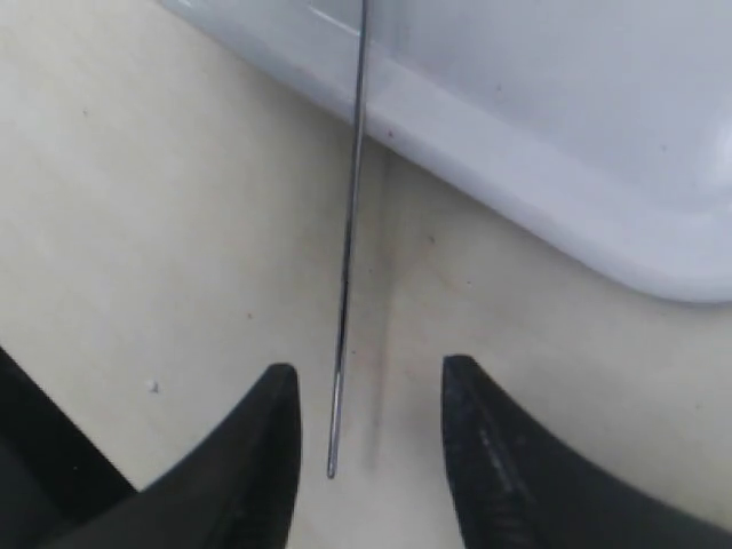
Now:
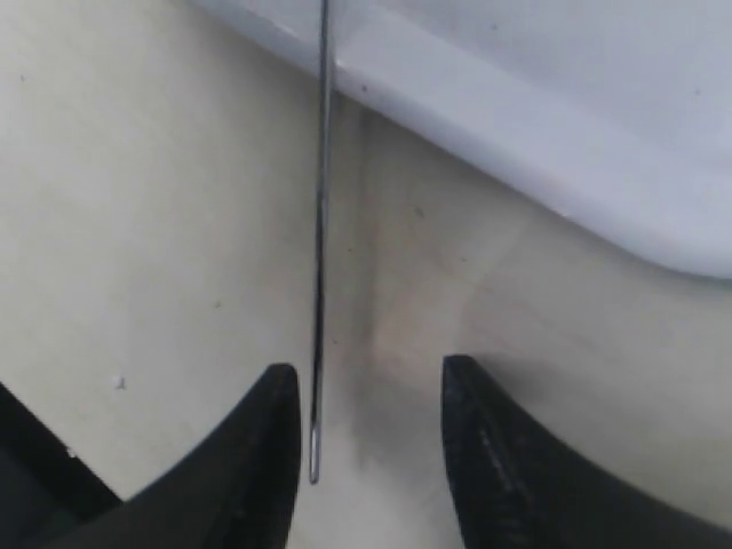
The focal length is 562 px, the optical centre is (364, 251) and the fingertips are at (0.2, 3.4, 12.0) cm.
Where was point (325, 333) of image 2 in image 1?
[345, 343]
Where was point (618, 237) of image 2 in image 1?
[600, 265]
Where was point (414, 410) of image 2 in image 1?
[423, 416]
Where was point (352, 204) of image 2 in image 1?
[374, 230]
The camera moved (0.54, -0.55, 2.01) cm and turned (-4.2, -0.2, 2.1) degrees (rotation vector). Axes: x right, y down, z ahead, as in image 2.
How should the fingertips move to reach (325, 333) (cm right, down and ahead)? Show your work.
Match in image 1: (345, 343)
Lens distortion: small
Corrected for the turn = (345, 343) rotated by (4.2, 0.2, -2.1) degrees = (350, 302)
Parallax in y = 302 - 333 = -31 px
Pixels from centre = 302 - 251 = 51 px
Depth = (focal length · move down - pixels from centre · move ahead) / parallax = (562 · (-0.55) - 51 · 2.01) / (-31) = (-309.1 - 102.51) / (-31) = -411.61 / (-31) = 13.3 cm
Right of the camera = (x - centre x) · depth / focal length = (325 - 364) · 13.3 / 562 = -0.9 cm
Down from the camera = (y - centre y) · depth / focal length = (333 - 251) · 13.3 / 562 = 1.9 cm
Offset = (right, down, depth) - fingertips = (-0.9, 1.9, 13.3) - (0.2, 3.4, 12.0) = (-1.1, -1.5, 1.3) cm
Between the fingers? no
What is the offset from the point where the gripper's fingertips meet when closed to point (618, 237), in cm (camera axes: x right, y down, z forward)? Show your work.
Match in image 1: (600, 265)
Lens distortion: small
Corrected for the turn = (600, 265) rotated by (4.2, 0.2, -2.1) degrees = (602, 215)
Parallax in y = 215 - 237 = -22 px
Pixels from centre = 215 - 251 = -36 px
Depth = (focal length · move down - pixels from centre · move ahead) / parallax = (562 · (-0.55) - (-36) · 2.01) / (-22) = (-309.1 - (-72.36)) / (-22) = -236.74 / (-22) = 10.8 cm
Right of the camera = (x - centre x) · depth / focal length = (618 - 364) · 10.8 / 562 = 4.9 cm
Down from the camera = (y - centre y) · depth / focal length = (237 - 251) · 10.8 / 562 = -0.3 cm
Offset = (right, down, depth) - fingertips = (4.9, -0.3, 10.8) - (0.2, 3.4, 12.0) = (4.7, -3.7, -1.2) cm
Between the fingers? no
